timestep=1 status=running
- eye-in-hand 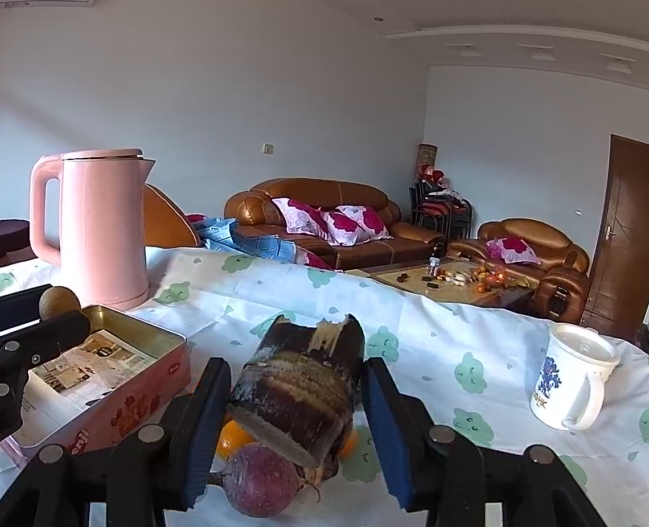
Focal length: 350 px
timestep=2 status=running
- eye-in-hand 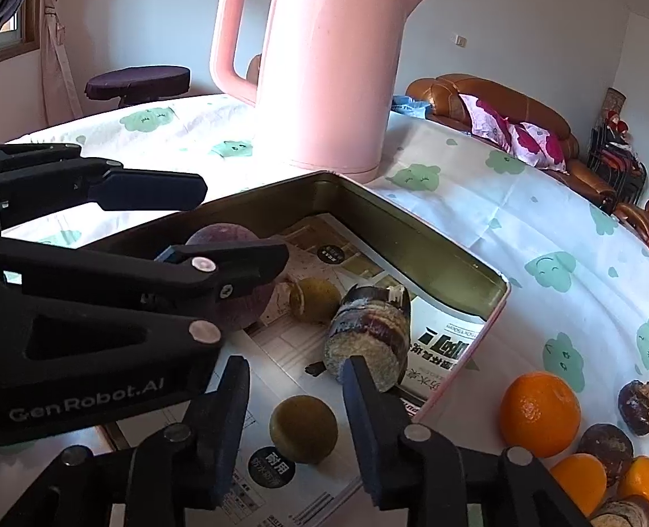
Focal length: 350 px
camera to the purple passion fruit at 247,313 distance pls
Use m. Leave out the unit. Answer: 0.15
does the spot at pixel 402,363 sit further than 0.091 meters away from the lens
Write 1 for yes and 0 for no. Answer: 1
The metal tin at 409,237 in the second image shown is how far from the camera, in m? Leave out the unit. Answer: 0.22
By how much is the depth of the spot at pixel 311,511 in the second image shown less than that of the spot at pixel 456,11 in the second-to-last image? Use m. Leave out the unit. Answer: 2.65
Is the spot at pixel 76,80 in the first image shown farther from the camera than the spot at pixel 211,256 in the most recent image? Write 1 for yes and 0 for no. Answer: 1
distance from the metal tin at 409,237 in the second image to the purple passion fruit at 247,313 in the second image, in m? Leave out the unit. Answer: 0.12
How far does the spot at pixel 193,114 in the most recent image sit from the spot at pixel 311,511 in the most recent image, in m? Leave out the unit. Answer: 0.42
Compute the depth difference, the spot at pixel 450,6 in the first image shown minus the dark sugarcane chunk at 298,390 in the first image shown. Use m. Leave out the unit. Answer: 2.59
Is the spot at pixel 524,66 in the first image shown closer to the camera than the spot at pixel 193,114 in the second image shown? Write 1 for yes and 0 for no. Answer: 0
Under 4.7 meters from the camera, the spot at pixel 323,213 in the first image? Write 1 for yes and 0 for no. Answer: 1
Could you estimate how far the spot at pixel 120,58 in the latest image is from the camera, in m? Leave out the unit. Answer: 1.73
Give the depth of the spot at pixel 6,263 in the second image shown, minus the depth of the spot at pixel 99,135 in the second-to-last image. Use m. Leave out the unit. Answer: -1.94
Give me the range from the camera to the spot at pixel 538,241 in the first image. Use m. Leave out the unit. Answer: 3.25
